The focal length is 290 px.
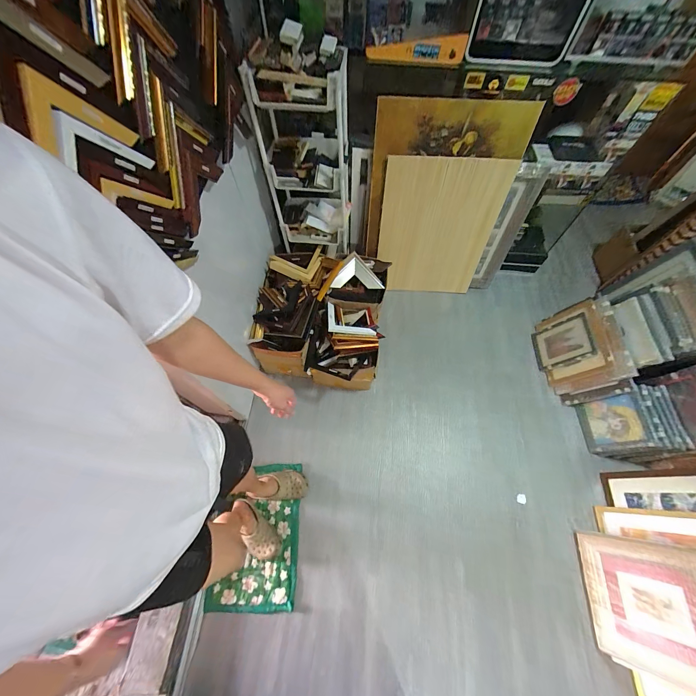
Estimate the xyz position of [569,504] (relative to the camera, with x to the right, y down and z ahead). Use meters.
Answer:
(0.949, 0.670, 1.260)

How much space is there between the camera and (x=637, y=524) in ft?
3.60

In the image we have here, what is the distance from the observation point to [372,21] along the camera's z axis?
91.9 centimetres

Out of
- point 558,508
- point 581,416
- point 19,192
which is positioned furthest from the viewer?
point 581,416

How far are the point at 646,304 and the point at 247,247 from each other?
176.2 centimetres

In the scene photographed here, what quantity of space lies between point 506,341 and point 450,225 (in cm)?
69.6

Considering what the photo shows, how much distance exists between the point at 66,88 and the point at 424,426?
1.40 m

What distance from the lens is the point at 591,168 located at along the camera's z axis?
4.199ft

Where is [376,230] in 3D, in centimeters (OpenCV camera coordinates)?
(15.3, -63.2, 157.6)

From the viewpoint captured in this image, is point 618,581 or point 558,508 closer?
point 618,581

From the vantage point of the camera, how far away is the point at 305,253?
4.806ft

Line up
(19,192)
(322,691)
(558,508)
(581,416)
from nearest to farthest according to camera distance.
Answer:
(19,192), (322,691), (558,508), (581,416)

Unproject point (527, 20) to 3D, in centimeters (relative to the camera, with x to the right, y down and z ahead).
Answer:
(57.7, -105.5, 94.6)

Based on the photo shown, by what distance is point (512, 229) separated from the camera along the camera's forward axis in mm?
1542

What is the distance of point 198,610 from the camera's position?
1.06 meters

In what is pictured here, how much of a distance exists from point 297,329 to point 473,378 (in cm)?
92.4

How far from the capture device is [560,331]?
1508mm

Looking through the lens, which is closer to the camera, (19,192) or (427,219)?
(19,192)

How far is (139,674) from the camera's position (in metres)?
0.94

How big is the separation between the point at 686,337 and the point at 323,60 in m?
1.68

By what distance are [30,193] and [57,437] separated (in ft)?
0.53

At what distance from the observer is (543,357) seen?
1.54 metres
